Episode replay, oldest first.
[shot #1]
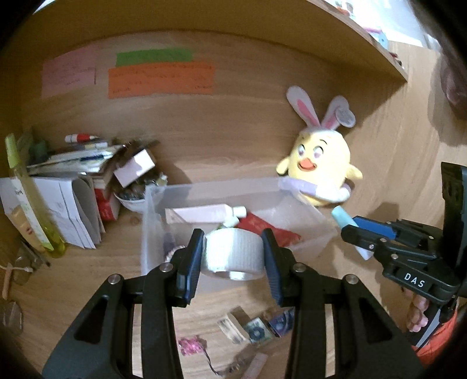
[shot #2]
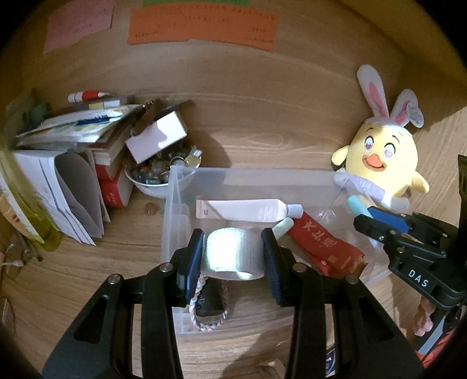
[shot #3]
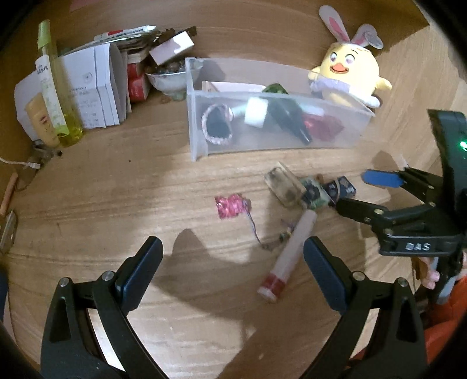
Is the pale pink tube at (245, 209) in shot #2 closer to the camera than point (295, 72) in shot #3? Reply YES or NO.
YES
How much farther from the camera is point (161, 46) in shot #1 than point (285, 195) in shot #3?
72 mm
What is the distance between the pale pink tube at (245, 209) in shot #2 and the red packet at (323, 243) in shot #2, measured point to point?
117 mm
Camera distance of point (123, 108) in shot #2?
147 mm
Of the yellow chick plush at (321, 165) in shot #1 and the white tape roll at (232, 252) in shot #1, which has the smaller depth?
the white tape roll
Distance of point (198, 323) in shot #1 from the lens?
170 mm
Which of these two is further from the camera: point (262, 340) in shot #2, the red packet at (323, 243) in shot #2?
the red packet at (323, 243) in shot #2
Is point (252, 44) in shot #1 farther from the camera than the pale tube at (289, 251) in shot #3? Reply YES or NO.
YES
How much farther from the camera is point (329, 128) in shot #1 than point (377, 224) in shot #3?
242 mm
